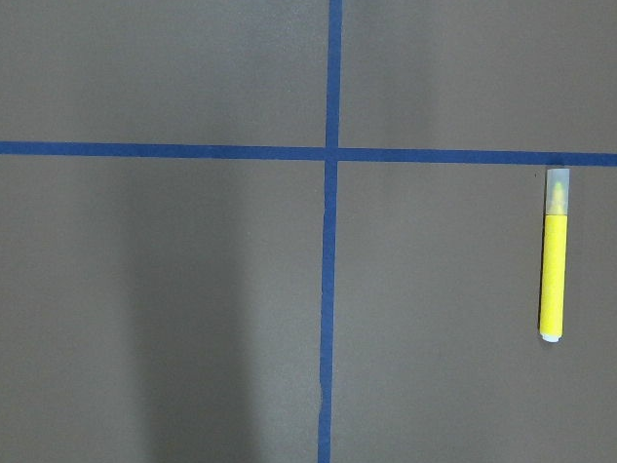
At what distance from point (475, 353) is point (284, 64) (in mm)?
273

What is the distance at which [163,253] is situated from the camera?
353 millimetres

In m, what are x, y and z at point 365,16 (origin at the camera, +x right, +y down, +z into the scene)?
(0.043, -0.165, 0.343)

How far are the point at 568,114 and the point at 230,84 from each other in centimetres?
26.4

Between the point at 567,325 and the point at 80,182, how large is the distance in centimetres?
40.2

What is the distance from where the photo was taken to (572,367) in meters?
0.364

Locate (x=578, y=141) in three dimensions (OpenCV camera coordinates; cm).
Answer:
(21.2, -7.0, 35.2)

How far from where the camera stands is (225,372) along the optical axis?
36.0 centimetres

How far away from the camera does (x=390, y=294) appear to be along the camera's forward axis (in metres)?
0.358

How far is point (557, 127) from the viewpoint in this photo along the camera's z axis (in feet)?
1.151

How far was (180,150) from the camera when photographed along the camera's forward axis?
0.348 meters

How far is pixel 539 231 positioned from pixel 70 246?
37.0cm

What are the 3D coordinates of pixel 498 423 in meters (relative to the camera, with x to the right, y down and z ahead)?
(0.155, 0.156, 0.366)

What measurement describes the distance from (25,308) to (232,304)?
0.164 meters

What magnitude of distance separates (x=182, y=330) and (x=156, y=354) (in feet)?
0.093

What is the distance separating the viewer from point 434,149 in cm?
35.1

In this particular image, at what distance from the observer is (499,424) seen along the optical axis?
0.366 m

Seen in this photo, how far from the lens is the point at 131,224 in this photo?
35.2 centimetres
